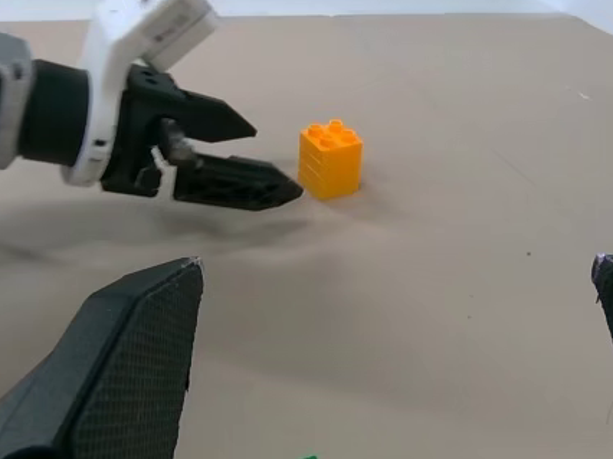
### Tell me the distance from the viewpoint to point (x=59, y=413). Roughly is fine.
0.06 meters

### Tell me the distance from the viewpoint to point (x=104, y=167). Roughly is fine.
0.28 meters

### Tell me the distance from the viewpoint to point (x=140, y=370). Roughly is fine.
0.07 meters

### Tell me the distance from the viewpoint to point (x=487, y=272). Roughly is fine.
0.31 meters

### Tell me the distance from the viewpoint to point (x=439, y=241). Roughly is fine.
0.34 meters

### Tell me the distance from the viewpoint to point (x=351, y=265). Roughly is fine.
0.31 meters

